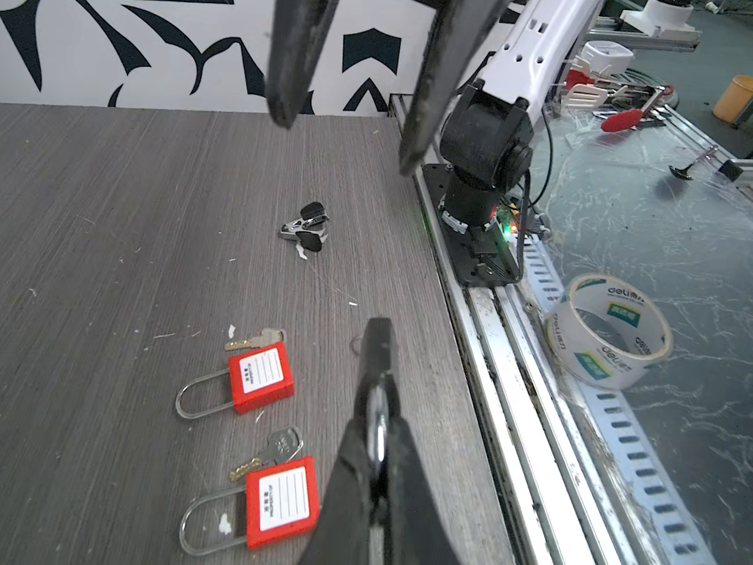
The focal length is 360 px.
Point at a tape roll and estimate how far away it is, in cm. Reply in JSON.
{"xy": [605, 297], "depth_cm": 36.0}
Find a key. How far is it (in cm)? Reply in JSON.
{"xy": [272, 335], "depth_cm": 33.2}
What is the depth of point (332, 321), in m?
0.351
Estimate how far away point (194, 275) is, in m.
0.369
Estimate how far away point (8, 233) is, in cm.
38.3
